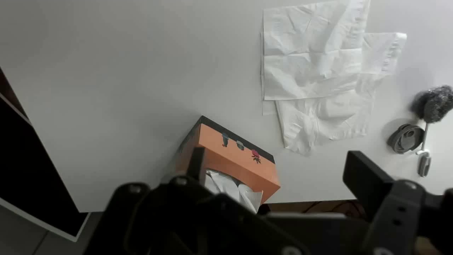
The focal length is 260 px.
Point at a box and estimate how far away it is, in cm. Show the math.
Position in the image: (235, 157)
Endpoints: (184, 139), (275, 191)
Span in the image = sqrt((275 - 184)**2 + (191 - 139)**2) = 105 px
True span ~ 26.1 cm
Depth = focal length * true span / span in the image = 260 * 26.1 / 105 = 64.6 cm
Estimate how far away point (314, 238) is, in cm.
8.6
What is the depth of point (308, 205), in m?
0.984
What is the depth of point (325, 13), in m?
0.533
